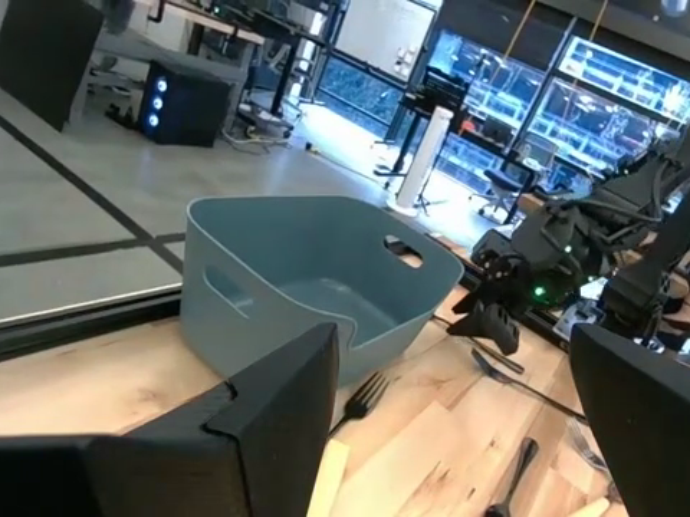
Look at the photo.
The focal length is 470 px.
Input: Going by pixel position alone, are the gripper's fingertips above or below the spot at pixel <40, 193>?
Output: below
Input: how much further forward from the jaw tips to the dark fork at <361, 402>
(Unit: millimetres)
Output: 264
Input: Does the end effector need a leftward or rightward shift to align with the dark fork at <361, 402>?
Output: left
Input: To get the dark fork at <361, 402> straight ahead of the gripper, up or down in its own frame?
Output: down
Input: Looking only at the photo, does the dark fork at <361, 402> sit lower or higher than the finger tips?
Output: lower
